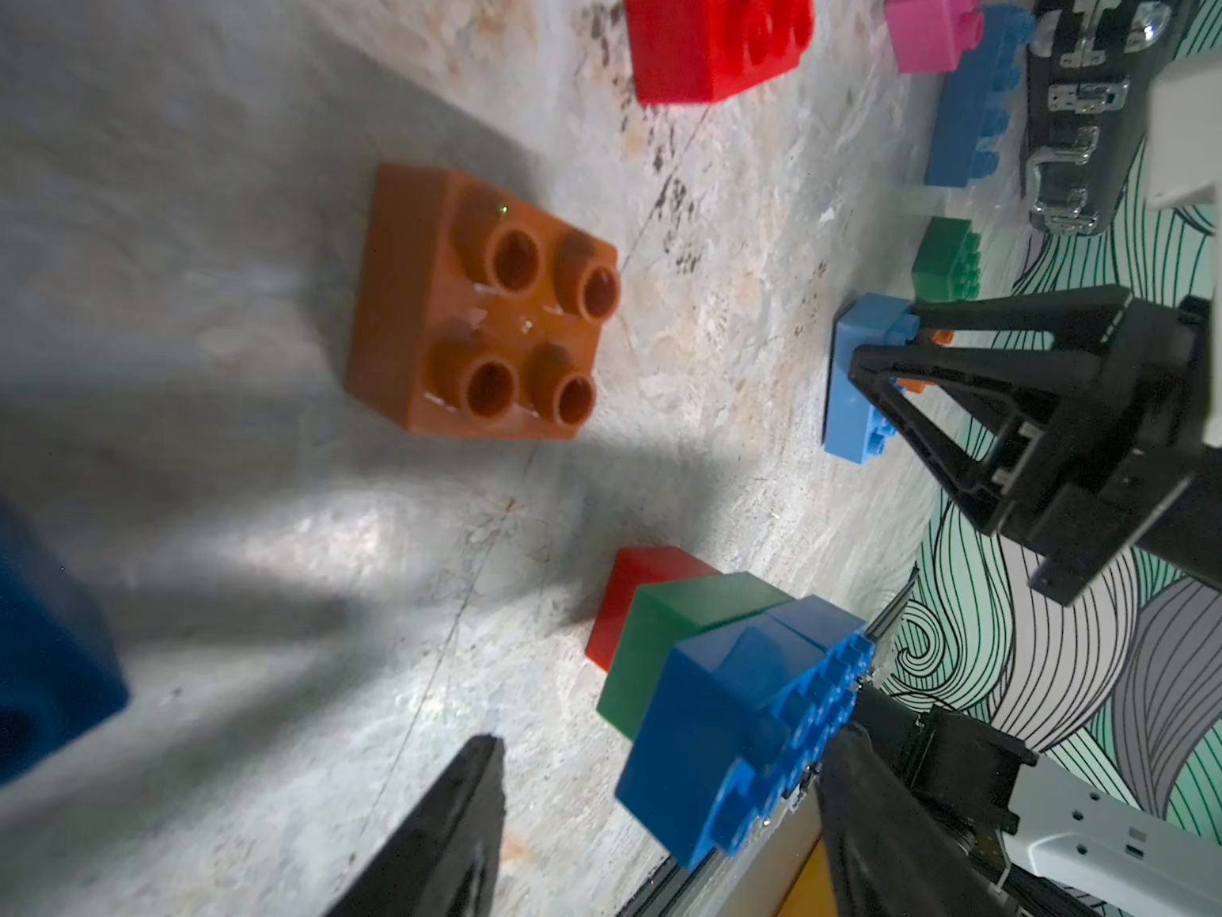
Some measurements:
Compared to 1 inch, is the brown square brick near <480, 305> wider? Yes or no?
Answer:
yes
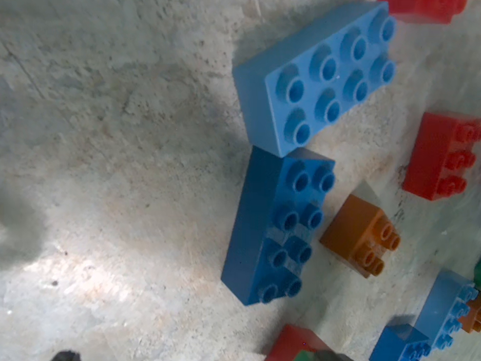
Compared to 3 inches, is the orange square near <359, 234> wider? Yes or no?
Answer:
no
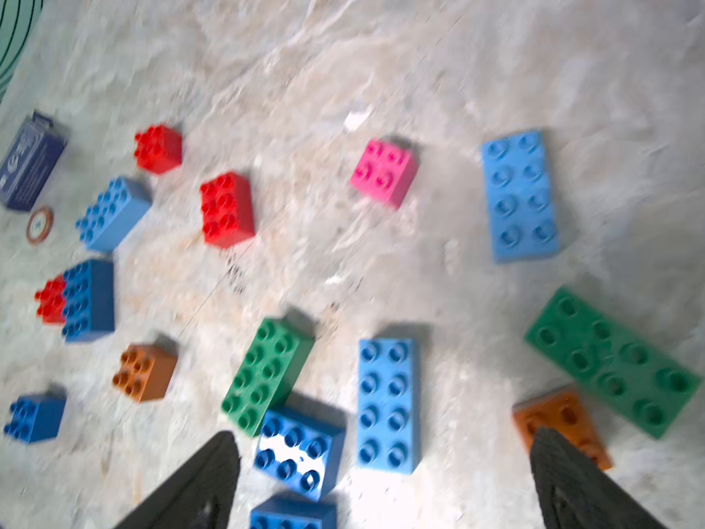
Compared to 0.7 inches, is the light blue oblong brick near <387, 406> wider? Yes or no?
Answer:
yes
